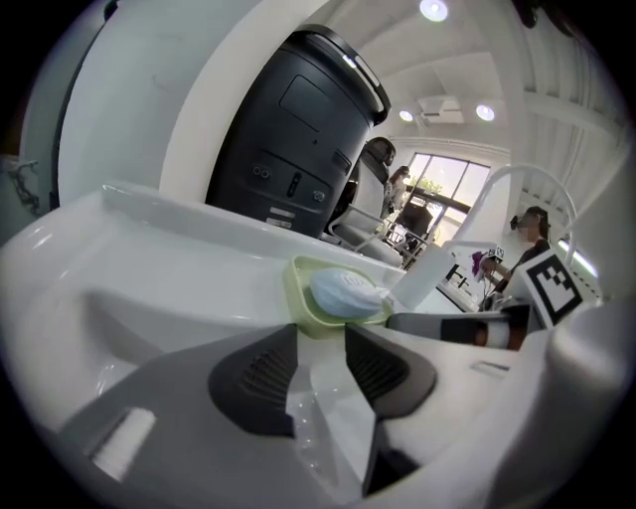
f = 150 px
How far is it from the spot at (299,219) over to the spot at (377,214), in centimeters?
Around 85.2 centimeters

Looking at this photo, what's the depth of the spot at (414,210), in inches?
Around 91.0 inches

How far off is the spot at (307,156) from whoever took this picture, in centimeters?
Around 43.0 centimeters

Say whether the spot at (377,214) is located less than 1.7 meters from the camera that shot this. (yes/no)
Yes

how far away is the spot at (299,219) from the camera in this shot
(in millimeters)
Around 552 millimeters

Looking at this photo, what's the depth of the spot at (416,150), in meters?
Around 4.550 meters

